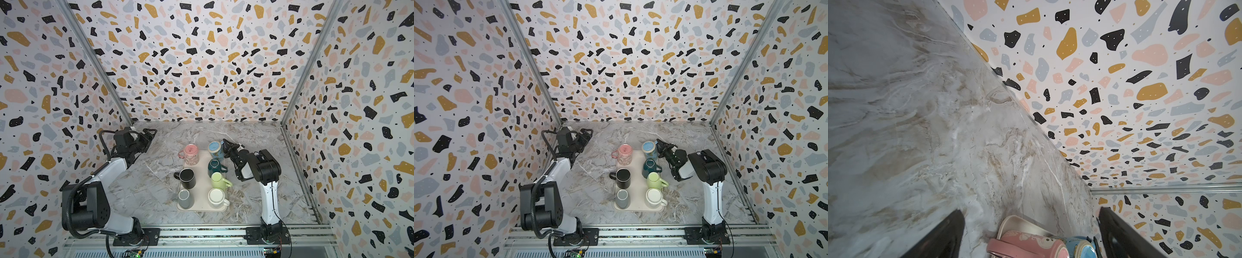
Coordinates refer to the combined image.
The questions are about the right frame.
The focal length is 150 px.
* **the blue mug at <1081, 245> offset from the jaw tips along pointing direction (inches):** 5.2
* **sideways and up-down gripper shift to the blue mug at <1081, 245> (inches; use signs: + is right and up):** [4.6, -10.9]
